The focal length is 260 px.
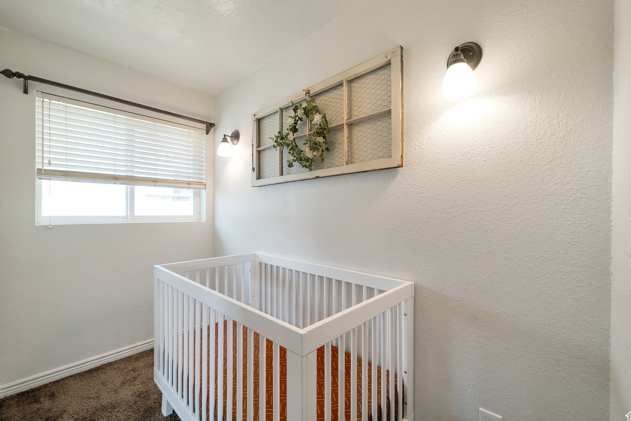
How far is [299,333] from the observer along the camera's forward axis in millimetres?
748

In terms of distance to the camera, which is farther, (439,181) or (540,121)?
(439,181)

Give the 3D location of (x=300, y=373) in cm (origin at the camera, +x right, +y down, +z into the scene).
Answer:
(-4, 47, 74)

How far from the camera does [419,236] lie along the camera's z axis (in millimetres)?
1247

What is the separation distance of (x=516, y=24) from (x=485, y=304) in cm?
111

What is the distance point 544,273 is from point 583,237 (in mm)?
169

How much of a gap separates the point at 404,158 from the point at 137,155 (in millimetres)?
2179

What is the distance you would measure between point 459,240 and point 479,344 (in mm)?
438

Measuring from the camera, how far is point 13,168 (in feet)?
5.60

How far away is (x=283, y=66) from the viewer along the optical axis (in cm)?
192

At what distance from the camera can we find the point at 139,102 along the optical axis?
2.22 m

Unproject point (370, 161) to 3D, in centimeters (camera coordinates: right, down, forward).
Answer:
(29, -26, 138)

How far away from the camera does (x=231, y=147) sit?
2.39 meters

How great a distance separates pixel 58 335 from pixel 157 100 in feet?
6.46

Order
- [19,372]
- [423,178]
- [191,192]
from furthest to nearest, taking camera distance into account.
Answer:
1. [191,192]
2. [19,372]
3. [423,178]

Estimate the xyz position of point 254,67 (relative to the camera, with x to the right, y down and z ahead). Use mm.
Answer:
(-501, -1177, 2126)

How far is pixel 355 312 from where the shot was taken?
93cm

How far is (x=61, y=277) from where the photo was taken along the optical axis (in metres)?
1.86

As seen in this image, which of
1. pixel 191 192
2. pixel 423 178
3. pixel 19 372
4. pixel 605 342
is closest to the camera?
pixel 605 342

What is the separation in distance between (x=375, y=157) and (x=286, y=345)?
1009 millimetres

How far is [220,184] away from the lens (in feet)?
8.39

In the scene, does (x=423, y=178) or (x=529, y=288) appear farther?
(x=423, y=178)

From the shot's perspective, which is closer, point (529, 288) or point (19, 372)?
point (529, 288)
